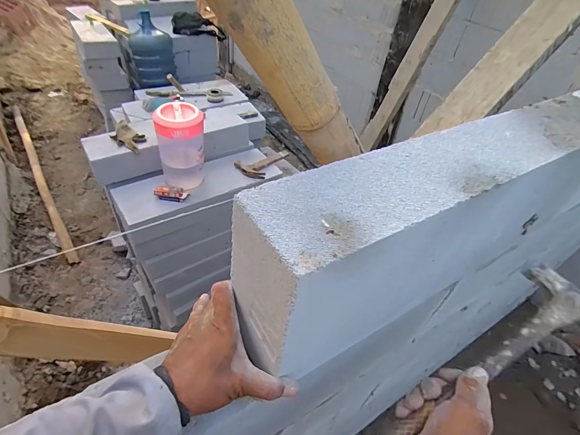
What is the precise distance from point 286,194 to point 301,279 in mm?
85

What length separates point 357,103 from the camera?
261.8 centimetres

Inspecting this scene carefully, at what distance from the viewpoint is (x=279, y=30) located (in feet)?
0.88

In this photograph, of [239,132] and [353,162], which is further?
[239,132]

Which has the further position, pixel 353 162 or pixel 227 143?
pixel 227 143

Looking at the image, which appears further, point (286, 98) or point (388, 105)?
point (388, 105)

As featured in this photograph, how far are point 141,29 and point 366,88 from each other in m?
1.58

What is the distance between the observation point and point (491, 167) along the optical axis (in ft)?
1.17

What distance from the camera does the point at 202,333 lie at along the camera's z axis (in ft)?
1.05

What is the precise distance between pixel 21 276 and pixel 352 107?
2447 millimetres

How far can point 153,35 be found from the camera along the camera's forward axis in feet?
6.83

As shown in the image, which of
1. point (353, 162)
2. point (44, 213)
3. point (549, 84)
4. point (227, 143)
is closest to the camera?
point (353, 162)

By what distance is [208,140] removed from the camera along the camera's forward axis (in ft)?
4.31

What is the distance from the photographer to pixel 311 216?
0.27 m

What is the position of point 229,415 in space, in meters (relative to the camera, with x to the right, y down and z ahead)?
(-0.062, 0.200, 0.338)

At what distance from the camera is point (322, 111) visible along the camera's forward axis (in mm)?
357

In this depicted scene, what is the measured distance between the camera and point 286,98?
0.33m

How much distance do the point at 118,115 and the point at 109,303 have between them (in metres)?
1.01

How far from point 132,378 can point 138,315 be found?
1656 mm

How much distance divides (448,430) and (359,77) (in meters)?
2.58

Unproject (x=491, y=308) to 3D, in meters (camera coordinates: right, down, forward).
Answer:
(0.573, 0.259, 0.986)

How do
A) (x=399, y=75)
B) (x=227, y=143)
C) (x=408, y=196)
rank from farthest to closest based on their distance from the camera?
(x=399, y=75) > (x=227, y=143) > (x=408, y=196)

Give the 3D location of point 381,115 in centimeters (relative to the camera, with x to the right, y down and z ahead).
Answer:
(55.6, -62.8, 209.1)
